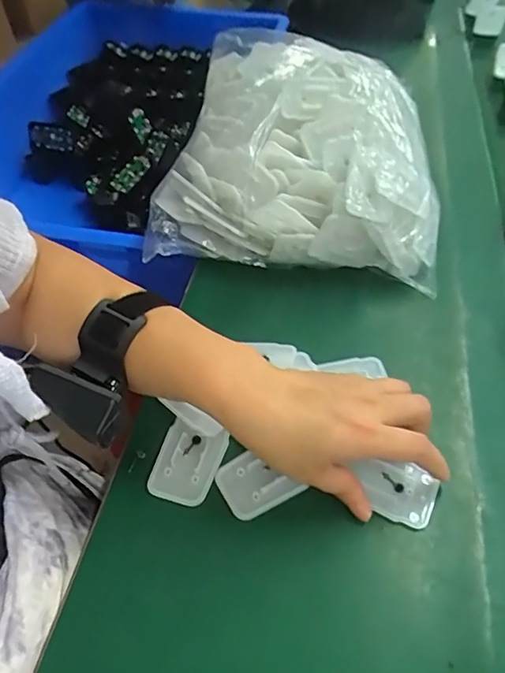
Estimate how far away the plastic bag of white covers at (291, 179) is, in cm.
52.4
